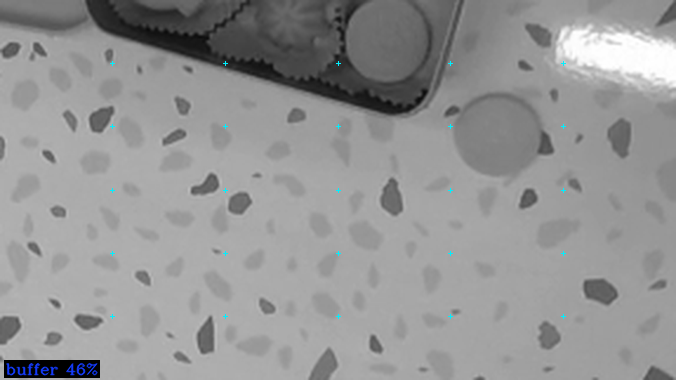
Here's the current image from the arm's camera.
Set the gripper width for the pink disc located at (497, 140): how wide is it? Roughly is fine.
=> 4cm
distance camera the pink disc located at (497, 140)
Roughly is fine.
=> 49cm
